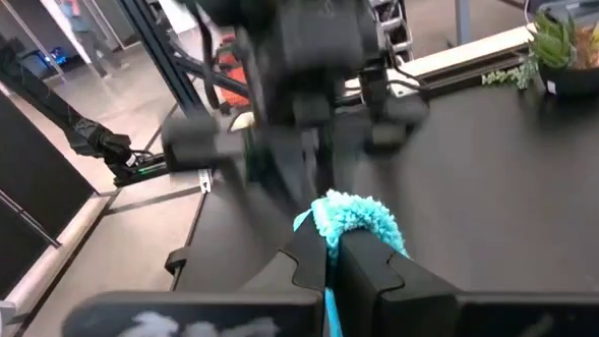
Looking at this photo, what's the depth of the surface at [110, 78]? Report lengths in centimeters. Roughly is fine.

503 centimeters

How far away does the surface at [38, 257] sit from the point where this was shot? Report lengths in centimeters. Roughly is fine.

202 centimeters

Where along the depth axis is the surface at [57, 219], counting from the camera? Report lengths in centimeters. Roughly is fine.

221 centimeters

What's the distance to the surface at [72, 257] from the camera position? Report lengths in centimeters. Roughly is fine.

201 centimeters

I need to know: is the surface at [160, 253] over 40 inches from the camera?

Yes

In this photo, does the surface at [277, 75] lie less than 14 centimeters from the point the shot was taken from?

No

